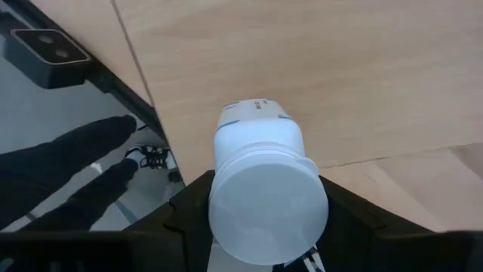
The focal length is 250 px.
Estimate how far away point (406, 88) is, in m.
0.14
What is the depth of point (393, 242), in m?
0.05
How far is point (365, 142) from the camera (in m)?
0.16
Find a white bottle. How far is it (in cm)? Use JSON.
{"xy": [269, 207], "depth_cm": 7.9}
